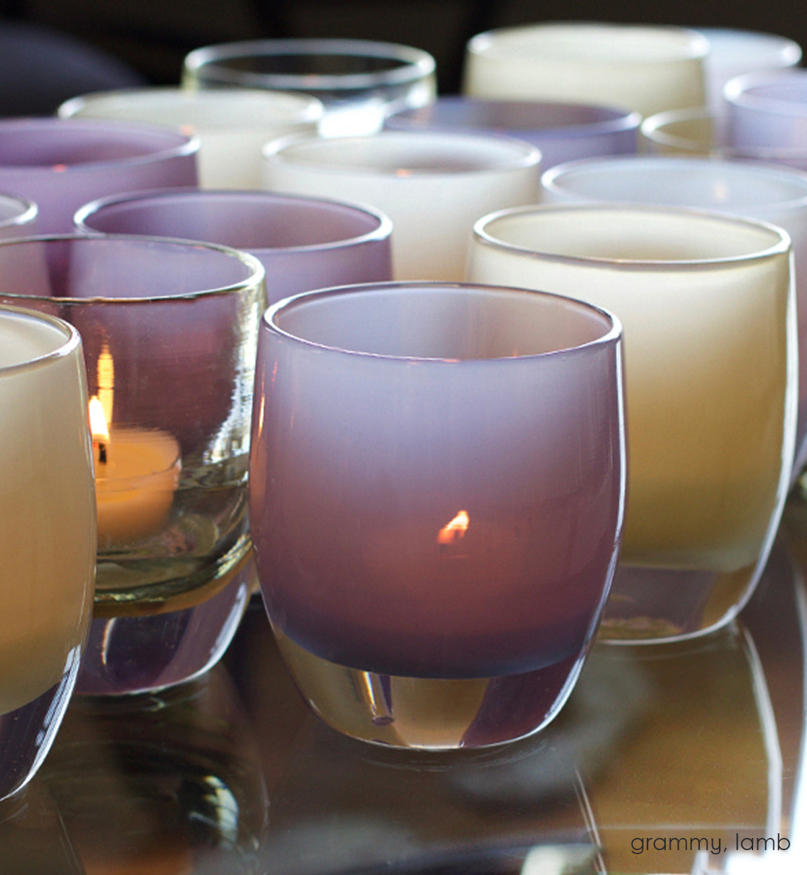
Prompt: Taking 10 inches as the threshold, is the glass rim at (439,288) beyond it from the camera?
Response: yes

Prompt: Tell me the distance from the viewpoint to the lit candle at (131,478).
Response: I'd estimate 16.7 inches.

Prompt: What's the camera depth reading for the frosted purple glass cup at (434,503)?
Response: 15.6 inches, roughly.

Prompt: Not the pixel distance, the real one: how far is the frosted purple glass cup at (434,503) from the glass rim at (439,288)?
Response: Close to 2.6 inches.

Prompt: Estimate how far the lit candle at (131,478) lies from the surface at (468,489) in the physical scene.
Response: Somewhere around 2.9 inches.

